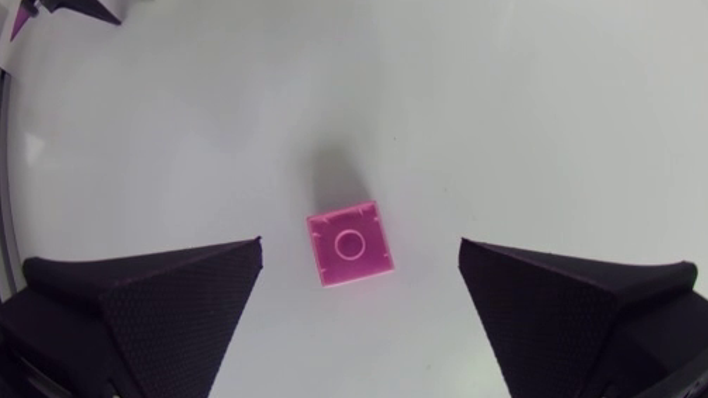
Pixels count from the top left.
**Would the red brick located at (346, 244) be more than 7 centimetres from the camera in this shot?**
Yes.

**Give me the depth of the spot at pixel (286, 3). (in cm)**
Approximately 19.1 centimetres.

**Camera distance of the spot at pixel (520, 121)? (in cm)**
I'd estimate 16.2 centimetres.

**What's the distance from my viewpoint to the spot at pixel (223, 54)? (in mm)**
188 millimetres from the camera.

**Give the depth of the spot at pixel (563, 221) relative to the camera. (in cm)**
Maybe 15.0 centimetres.

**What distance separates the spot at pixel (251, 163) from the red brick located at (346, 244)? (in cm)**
~7.4 centimetres

